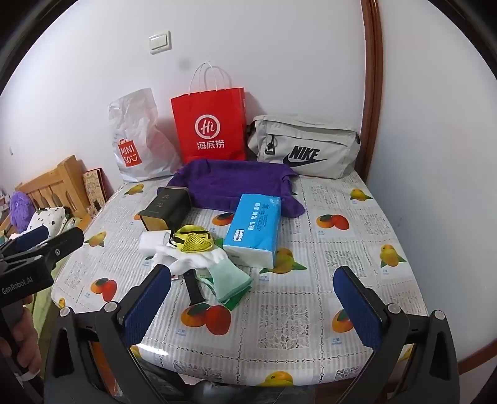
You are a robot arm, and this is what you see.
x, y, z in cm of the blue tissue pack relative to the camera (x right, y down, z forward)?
-0.6, 5.6, 32.0

